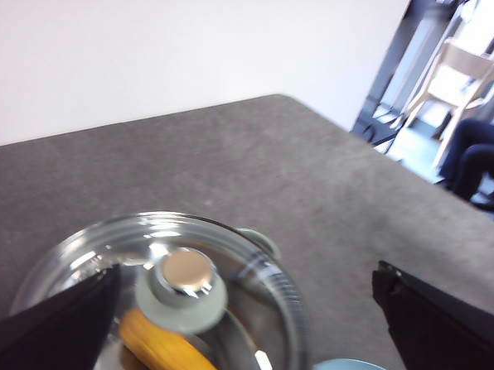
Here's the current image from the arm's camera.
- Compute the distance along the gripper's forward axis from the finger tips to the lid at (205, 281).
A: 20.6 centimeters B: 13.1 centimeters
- B
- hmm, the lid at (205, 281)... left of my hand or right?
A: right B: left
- B
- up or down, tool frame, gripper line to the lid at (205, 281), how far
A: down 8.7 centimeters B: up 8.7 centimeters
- A
